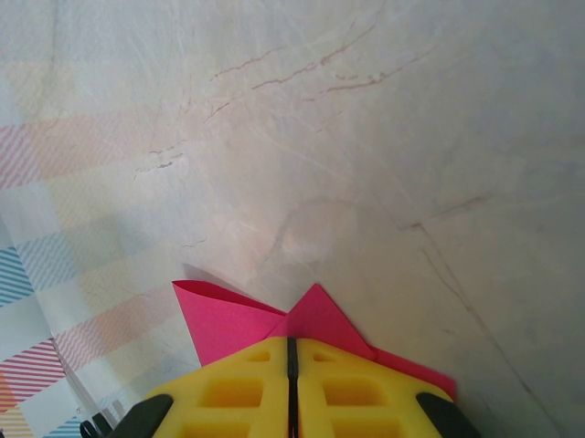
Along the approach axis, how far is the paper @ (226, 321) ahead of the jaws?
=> Around 1.8cm.
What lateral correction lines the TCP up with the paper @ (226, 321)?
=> 2.1cm to the left.
